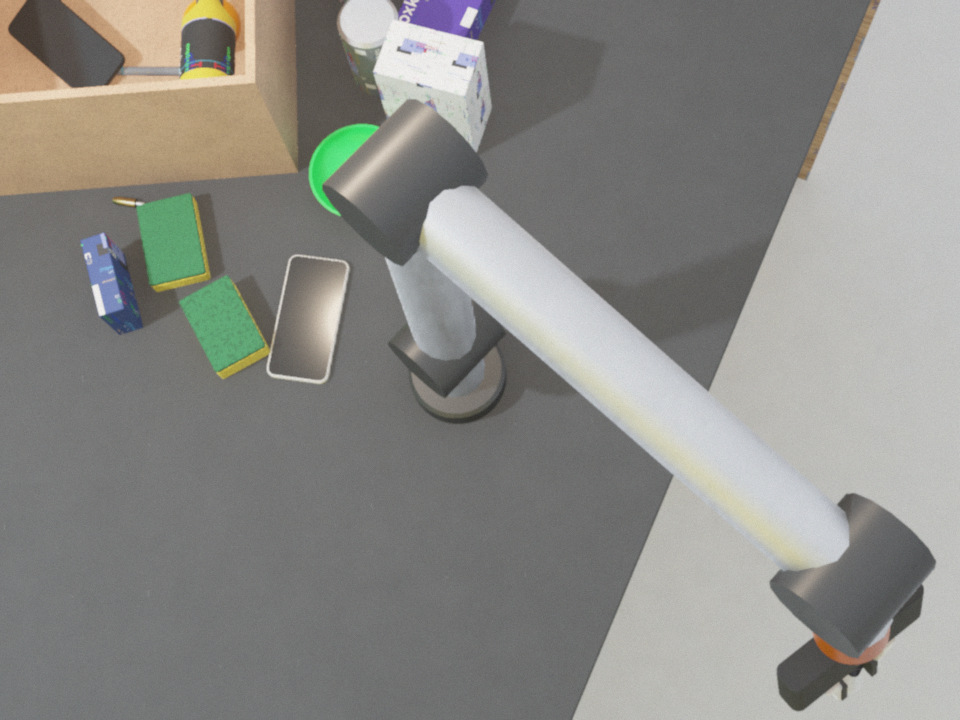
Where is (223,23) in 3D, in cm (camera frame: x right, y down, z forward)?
(-27.6, -36.2, 148.4)

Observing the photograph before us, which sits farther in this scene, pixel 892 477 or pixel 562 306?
pixel 892 477

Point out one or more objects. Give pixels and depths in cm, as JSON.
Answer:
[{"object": "bottle", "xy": [207, 42], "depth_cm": 146.3}]

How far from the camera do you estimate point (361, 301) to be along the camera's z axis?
59.72 inches

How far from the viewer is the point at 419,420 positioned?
147.6 cm

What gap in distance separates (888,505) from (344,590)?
3.626 ft

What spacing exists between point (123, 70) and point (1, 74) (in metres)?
0.150

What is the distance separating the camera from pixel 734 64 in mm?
1564

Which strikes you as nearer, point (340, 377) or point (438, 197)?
point (438, 197)

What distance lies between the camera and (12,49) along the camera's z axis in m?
1.627

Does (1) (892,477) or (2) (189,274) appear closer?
(2) (189,274)

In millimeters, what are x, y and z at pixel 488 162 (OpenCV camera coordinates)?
(10, -222, 1552)

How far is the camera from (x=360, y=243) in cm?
153.5

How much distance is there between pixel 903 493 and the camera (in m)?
2.205

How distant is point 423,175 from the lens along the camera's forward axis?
92.0cm

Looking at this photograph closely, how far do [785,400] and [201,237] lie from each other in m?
1.105

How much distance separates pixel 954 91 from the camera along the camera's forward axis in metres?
2.386

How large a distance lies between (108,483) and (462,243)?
70.5 cm
